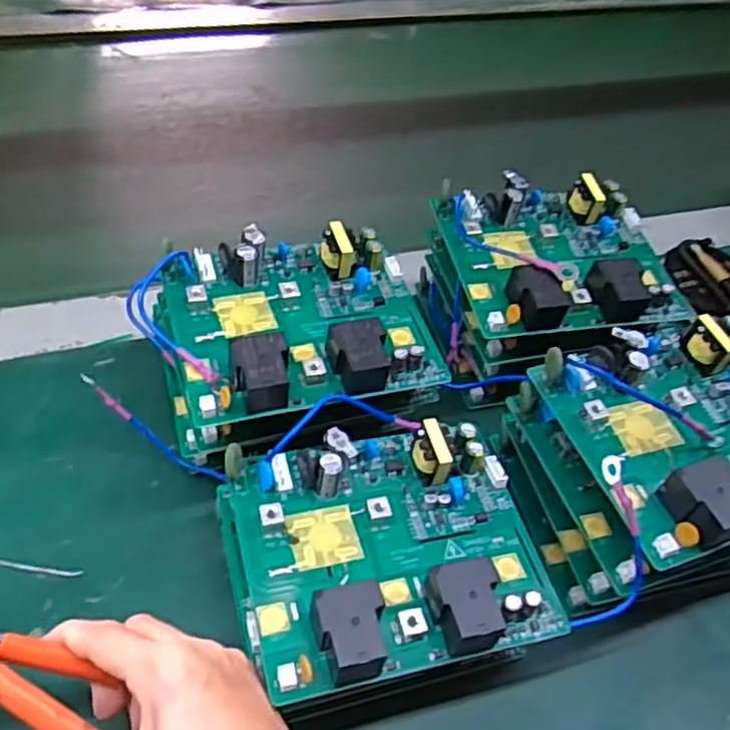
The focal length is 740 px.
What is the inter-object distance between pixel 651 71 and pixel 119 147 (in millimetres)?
531

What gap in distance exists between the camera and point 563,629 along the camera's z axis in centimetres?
31.6

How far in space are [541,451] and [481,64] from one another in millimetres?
526

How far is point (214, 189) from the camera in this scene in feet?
1.915

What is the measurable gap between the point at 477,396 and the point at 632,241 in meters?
0.137

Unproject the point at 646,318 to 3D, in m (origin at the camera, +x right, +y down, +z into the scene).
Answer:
(0.161, -0.027, 0.420)

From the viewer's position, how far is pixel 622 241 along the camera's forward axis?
45.4 centimetres

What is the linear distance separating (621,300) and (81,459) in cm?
30.8

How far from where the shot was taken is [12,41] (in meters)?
0.707

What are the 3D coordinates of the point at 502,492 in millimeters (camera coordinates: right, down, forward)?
(66, 62, 355)

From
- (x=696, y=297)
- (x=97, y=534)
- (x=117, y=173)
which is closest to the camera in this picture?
(x=97, y=534)

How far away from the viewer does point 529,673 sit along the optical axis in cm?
34.5

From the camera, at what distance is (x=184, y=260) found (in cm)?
39.0

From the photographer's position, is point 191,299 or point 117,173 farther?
point 117,173

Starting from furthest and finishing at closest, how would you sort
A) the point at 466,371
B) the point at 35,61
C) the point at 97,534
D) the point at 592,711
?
the point at 35,61
the point at 466,371
the point at 97,534
the point at 592,711

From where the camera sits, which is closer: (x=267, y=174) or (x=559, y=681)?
(x=559, y=681)

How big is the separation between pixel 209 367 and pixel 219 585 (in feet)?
0.350

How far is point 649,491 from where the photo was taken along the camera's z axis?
33.4 centimetres

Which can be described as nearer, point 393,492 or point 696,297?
point 393,492

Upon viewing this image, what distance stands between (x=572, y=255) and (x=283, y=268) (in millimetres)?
174

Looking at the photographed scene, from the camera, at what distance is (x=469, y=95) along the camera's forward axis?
0.728 metres

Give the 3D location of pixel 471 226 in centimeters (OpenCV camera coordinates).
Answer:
(6.3, -8.2, 43.5)

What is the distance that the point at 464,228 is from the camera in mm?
434
